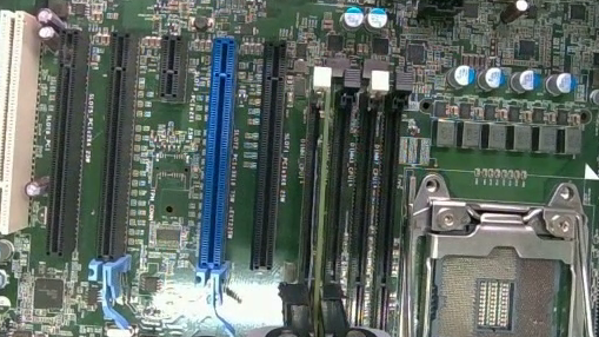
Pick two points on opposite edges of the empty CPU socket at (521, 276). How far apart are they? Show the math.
Physical size ~ 6.4 cm
Opposite edges: (426, 269), (581, 281)
Apparent size = sqrt((581 - 426)**2 + (281 - 269)**2) = 155 px
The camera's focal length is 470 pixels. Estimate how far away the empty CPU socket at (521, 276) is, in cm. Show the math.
Depth = focal length * physical size / apparent size = 470 * 6.4 / 155 = 19.4 cm
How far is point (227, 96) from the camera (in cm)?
18.4
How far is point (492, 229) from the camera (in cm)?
18.3
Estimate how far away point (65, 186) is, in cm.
18.5
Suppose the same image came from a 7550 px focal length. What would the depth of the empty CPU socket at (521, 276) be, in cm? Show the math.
Depth = focal length * physical size / apparent size = 7550 * 6.4 / 155 = 311.7 cm
